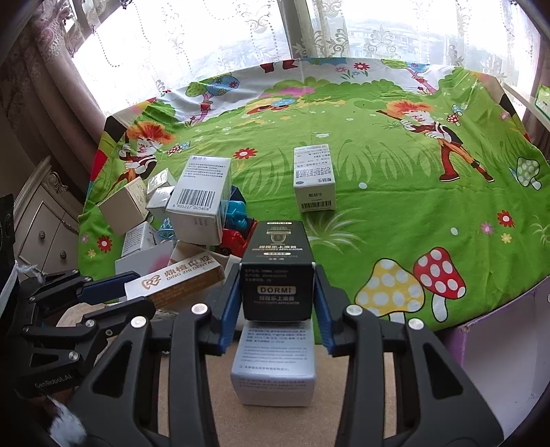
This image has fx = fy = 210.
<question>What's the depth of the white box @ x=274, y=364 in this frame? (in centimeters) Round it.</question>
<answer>Somewhere near 8 centimeters.</answer>
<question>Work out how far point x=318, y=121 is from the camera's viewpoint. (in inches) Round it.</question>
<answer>It's roughly 14 inches from the lens.</answer>
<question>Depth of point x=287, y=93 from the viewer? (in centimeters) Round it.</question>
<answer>Estimated at 47 centimeters.</answer>
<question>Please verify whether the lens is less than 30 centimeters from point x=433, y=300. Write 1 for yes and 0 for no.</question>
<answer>1</answer>
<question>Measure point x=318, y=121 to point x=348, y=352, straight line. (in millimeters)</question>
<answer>It's about 357 millimeters.</answer>
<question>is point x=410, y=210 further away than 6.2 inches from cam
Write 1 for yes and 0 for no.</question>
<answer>1</answer>
